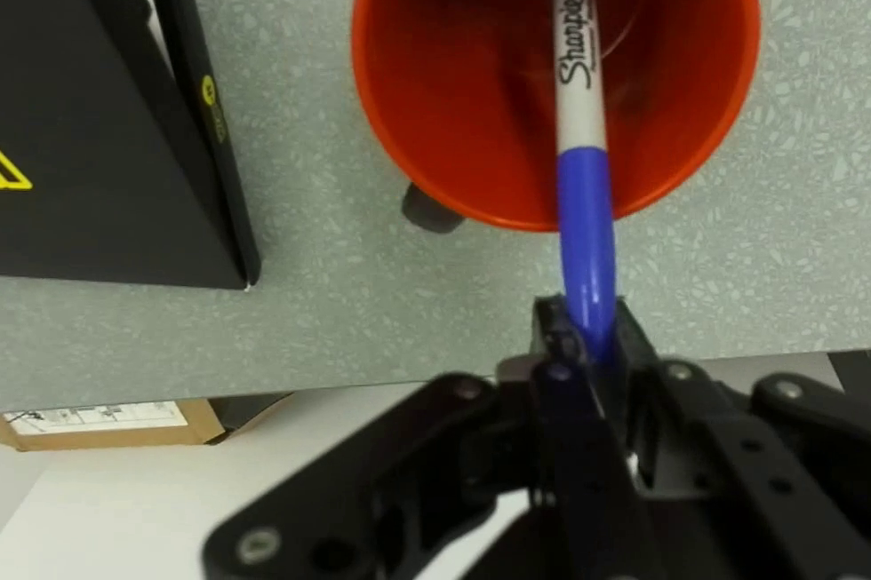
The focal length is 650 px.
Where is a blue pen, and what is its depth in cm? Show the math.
Pixel: (583, 159)
Edge pixels: (558, 152), (605, 149)
Size in the image = √((605 - 558)² + (152 - 149)²) = 47 px
Real size ≈ 1.1 cm
Depth = focal length · real size / size in the image = 650 · 1.1 / 47 = 15.2 cm
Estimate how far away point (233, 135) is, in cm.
26.0
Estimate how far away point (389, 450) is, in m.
0.103
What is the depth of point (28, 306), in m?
0.339
